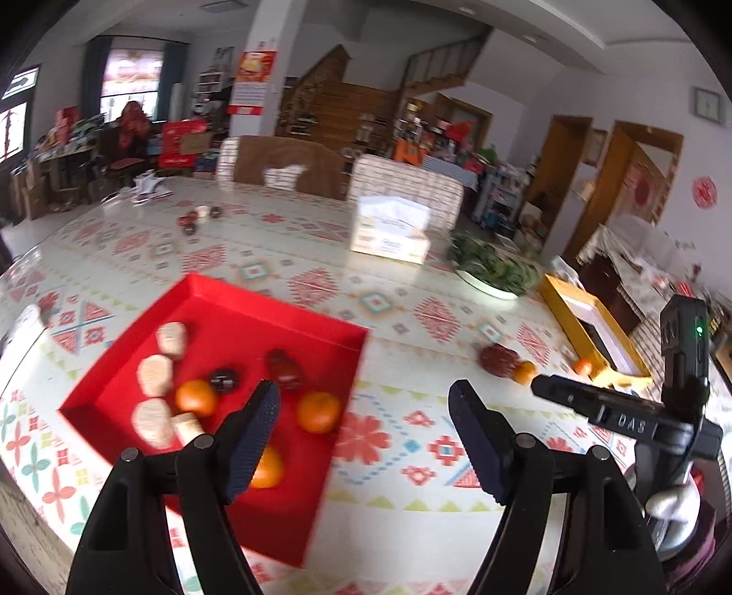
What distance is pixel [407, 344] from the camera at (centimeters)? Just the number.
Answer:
34.4
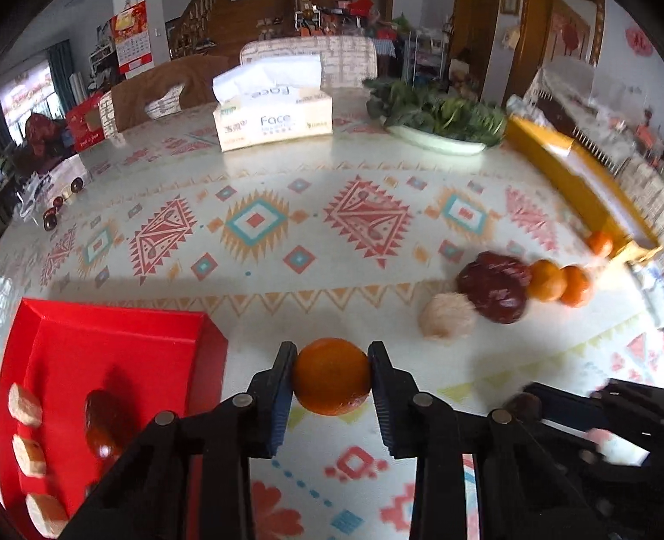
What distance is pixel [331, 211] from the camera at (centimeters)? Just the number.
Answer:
21.2
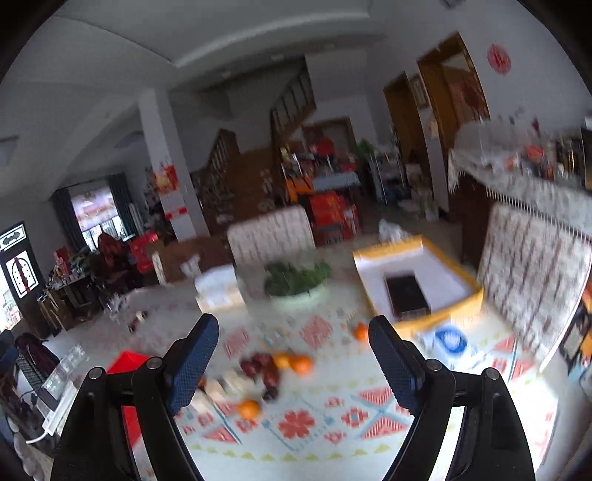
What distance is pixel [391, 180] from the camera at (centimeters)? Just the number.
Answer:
361.7
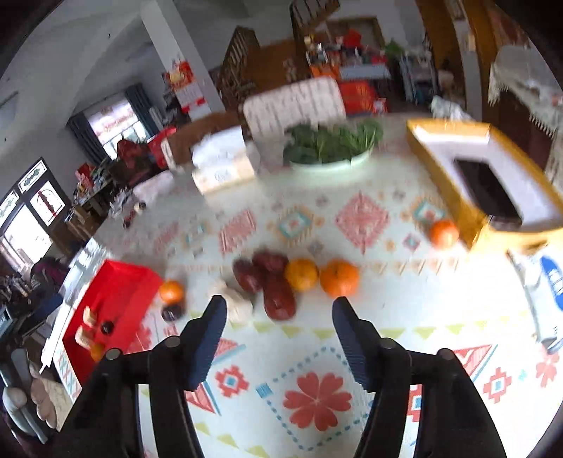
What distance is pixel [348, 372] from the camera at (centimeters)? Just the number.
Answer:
14.7
